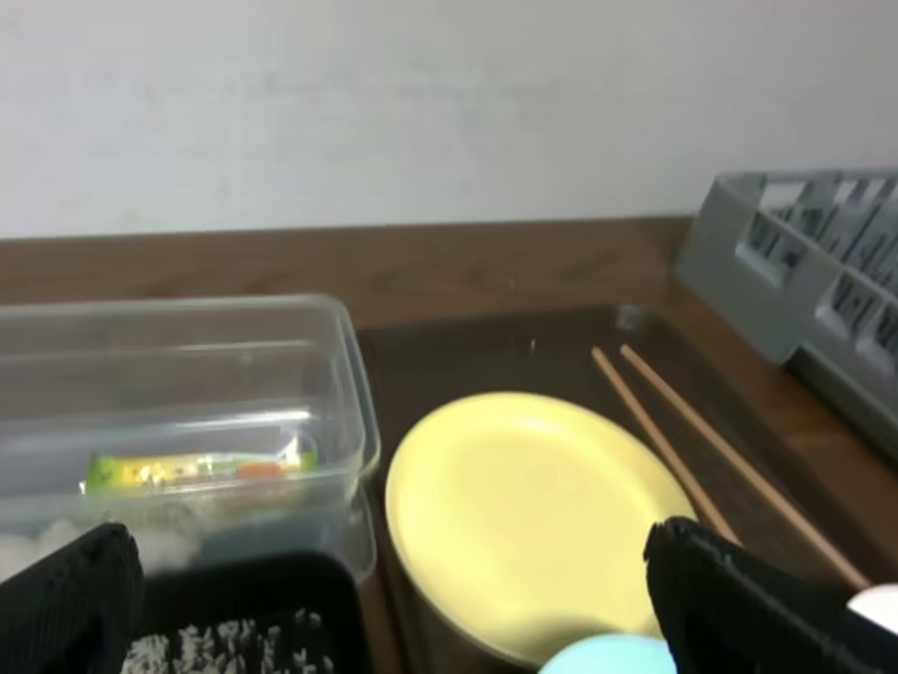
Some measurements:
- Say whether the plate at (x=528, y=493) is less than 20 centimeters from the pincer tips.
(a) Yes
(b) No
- b
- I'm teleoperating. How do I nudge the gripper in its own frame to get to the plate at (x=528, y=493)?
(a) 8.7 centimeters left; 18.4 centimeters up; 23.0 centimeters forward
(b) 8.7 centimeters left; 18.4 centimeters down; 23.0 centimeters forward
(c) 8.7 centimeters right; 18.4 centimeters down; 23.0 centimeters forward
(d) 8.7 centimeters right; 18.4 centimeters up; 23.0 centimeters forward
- c
